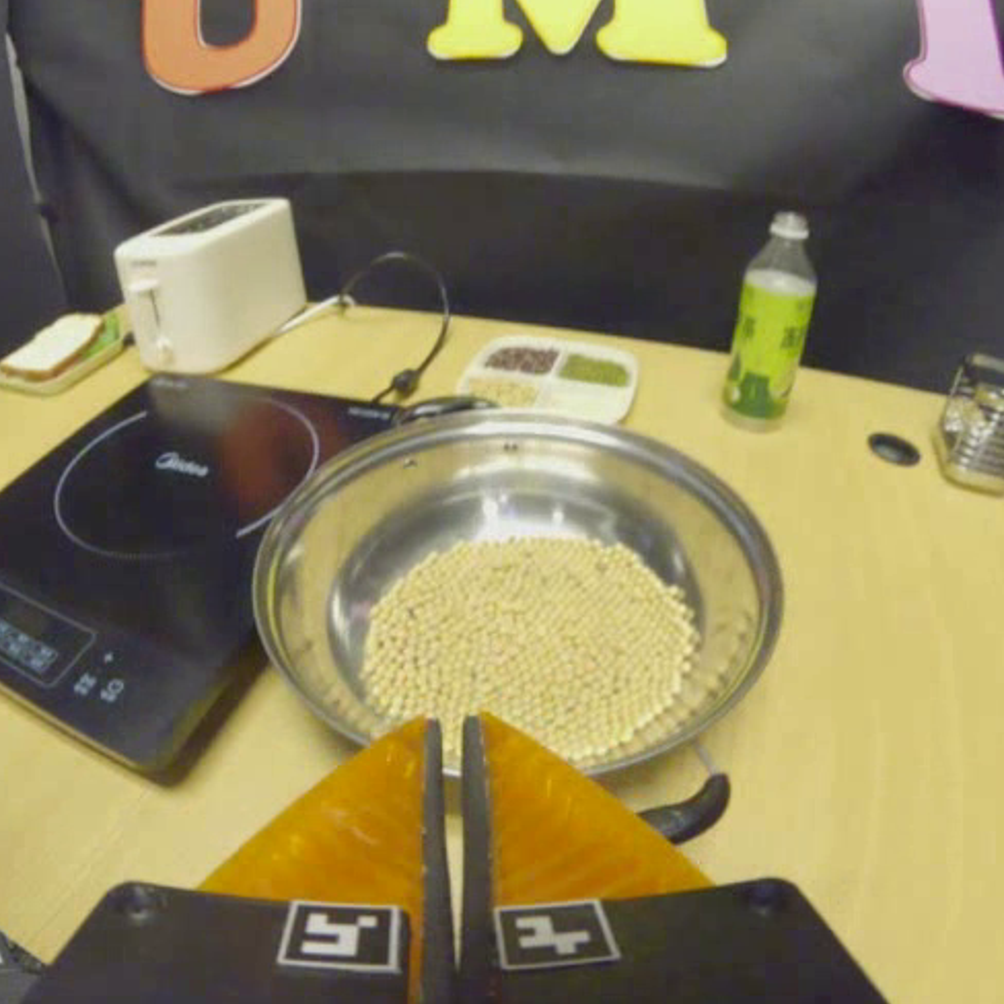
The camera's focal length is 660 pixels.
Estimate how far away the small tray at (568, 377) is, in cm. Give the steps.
True size: about 16.5 cm
Edges: (471, 362), (635, 388)
Size in the image = sqrt((635 - 471)^2 + (388 - 362)^2) = 166 px
Depth = focal length * true size / size in the image = 660 * 16.5 / 166 = 65.6 cm
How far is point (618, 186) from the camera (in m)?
0.705
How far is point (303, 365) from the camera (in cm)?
69.2
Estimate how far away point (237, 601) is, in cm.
34.3
